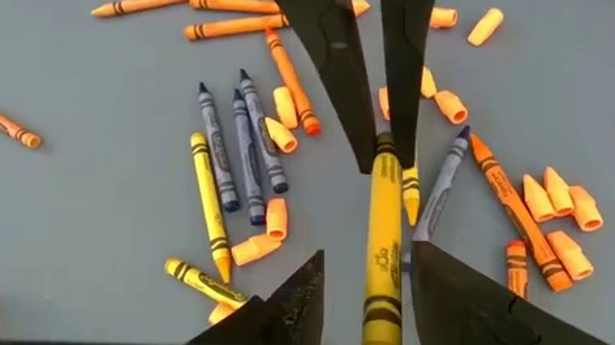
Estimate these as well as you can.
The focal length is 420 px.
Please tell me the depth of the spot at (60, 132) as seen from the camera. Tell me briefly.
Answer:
10.8 inches.
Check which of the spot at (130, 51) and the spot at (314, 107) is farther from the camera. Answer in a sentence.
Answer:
The spot at (130, 51) is more distant.
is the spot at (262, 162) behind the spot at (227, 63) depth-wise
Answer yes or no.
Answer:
No.
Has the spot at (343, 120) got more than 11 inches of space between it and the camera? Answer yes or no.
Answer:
No.
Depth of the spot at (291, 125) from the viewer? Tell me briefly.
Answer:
Roughly 10.0 inches.
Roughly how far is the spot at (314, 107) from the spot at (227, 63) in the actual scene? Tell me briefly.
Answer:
Just about 2.8 inches.
